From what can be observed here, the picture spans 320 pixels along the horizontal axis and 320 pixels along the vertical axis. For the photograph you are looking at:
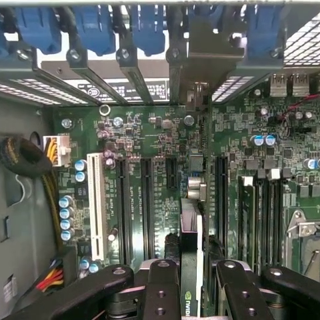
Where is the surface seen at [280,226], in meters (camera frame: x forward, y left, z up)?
(0.216, -0.103, -0.057)

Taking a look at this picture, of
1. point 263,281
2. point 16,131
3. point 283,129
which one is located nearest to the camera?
point 263,281

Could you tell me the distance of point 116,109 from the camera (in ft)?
0.715

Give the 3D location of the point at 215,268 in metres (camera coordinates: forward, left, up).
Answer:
(0.110, -0.024, -0.046)

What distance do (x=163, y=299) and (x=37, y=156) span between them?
13.4 cm

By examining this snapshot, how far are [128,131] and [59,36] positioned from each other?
11.9 cm

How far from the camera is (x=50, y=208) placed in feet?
0.728

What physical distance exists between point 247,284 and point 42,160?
0.147m

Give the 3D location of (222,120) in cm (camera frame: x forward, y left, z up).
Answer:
(21.5, -5.2, 3.3)

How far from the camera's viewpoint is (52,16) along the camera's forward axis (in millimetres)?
97

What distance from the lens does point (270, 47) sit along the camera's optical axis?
3.86 inches

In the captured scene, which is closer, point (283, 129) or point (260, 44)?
point (260, 44)

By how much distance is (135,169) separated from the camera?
0.220m

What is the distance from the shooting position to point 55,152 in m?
0.196

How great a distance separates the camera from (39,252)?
0.205 metres

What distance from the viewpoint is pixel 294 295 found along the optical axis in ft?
0.281

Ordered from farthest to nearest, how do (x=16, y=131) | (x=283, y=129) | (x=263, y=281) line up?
1. (x=283, y=129)
2. (x=16, y=131)
3. (x=263, y=281)

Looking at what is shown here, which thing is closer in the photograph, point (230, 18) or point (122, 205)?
point (230, 18)

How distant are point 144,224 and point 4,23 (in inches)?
6.55

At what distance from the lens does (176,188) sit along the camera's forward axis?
219mm

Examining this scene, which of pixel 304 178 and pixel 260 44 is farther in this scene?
pixel 304 178

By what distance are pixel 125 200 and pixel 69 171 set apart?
5.2cm

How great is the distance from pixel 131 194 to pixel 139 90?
93 millimetres
